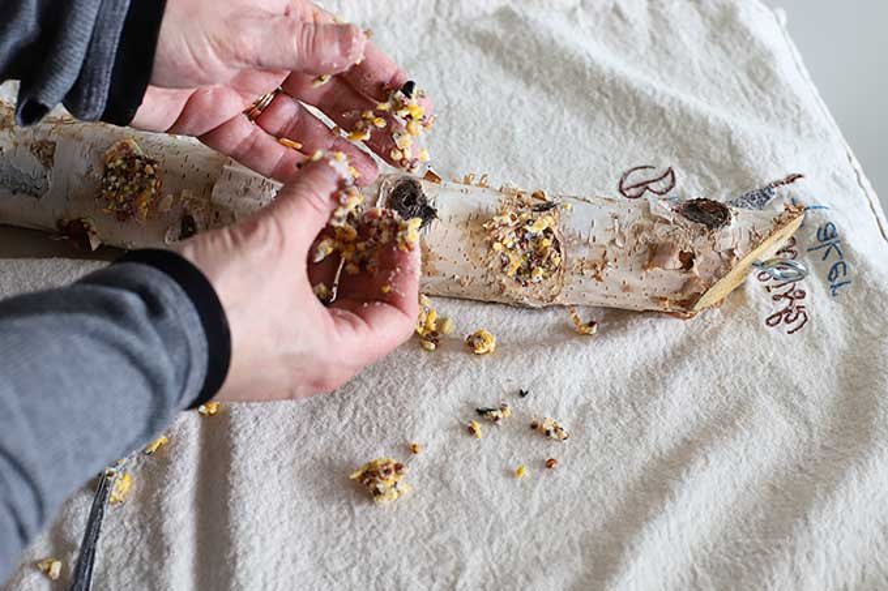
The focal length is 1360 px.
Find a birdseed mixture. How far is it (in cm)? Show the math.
Location: (525, 239)
Edge pixels: (520, 192), (529, 283)
Apparent span = √((529 - 520)² + (283 - 192)²) = 91 px
Physical span ≈ 4.8 cm
Depth = focal length · physical span / apparent span = 1360 · 4.8 / 91 = 71.7 cm
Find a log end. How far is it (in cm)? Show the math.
Location: (754, 256)
Edge pixels: (692, 312), (803, 208)
Apparent span = √((803 - 692)² + (312 - 208)²) = 152 px
Physical span ≈ 8.2 cm
Depth = focal length · physical span / apparent span = 1360 · 8.2 / 152 = 73.4 cm
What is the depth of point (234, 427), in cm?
69.7
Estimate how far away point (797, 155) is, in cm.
84.9
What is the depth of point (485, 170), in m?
0.832
